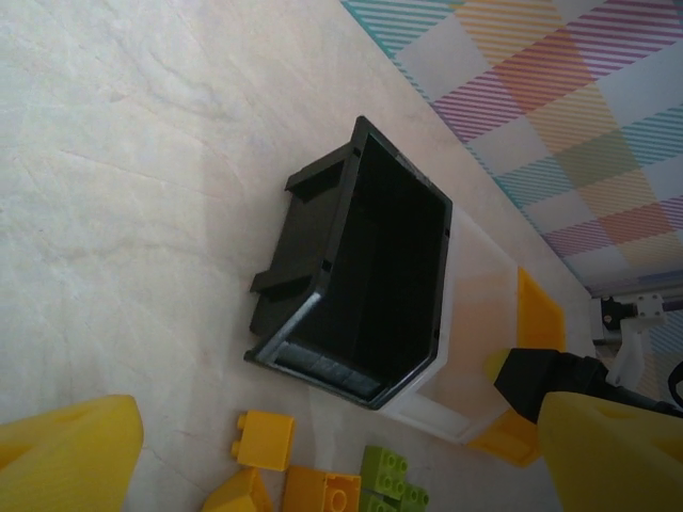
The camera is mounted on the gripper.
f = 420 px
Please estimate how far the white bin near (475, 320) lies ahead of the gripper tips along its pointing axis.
~26.8 centimetres
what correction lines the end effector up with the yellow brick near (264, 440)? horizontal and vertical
4.4 centimetres to the left; 14.1 centimetres down
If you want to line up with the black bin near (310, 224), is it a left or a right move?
left
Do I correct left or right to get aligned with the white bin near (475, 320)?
right
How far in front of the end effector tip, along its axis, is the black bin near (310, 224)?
~19.1 centimetres
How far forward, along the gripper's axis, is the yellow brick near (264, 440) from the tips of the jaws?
~11.3 centimetres
